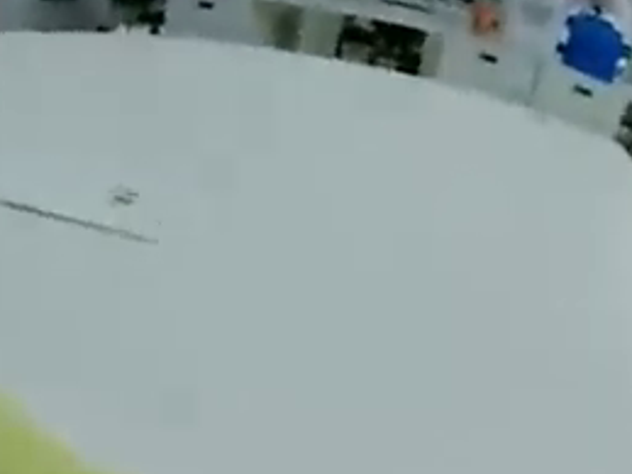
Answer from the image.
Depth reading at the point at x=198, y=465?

~15.7 centimeters

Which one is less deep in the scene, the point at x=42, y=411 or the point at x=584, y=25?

the point at x=42, y=411

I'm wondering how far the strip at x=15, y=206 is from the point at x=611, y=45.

~232.8 centimeters

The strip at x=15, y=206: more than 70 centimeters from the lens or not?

no

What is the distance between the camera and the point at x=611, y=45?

~187.4 centimeters

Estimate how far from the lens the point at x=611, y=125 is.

~187.8 centimeters

